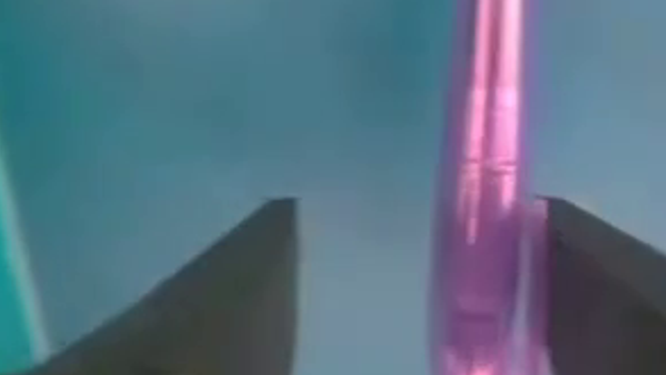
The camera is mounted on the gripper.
Could you tell me how far apart point (35,94) and point (496,114) really are? I need it in mm. No need to be exact. Reply in plain English.
The distance from point (35,94) to point (496,114) is 76 mm.
Verify: point (496,114) has smaller depth from the camera than point (14,342).
yes
Q: distance between point (35,142) and point (355,135)? I need it in mm. No need to be exact. Reply in plain English.
In the real scene, point (35,142) and point (355,135) are separated by 55 mm, point to point.
How far back from the lens is point (119,142)? I need it in mm. No need to be exact. Reply in plain English.
The depth of point (119,142) is 127 mm.
Work out how far point (355,135) is from the camera's viewpoint. I need it in mm. No need to be exact. Reply in plain English.
The z-distance from the camera to point (355,135) is 128 mm.
Depth estimate for point (35,142), please. I need it in mm. No need to be exact. Reply in plain English.
Point (35,142) lies at roughly 127 mm from the camera.
